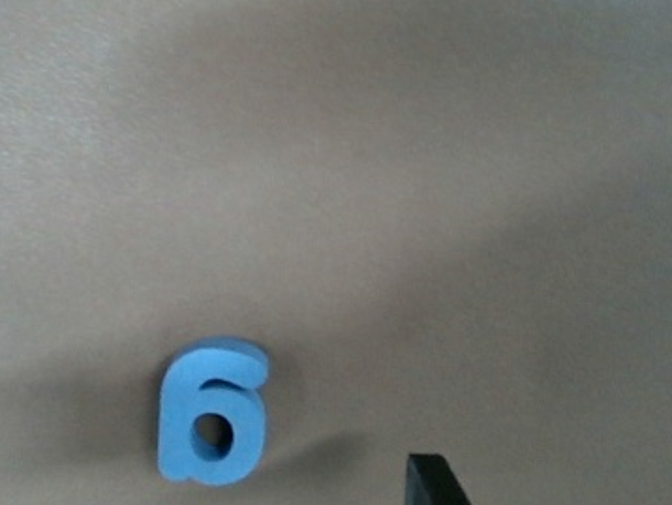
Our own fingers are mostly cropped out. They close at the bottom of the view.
fingertip offset to the chunky blue foam letter located at <214, 378> ... 0.5cm right, 2.6cm up, 0.1cm back.
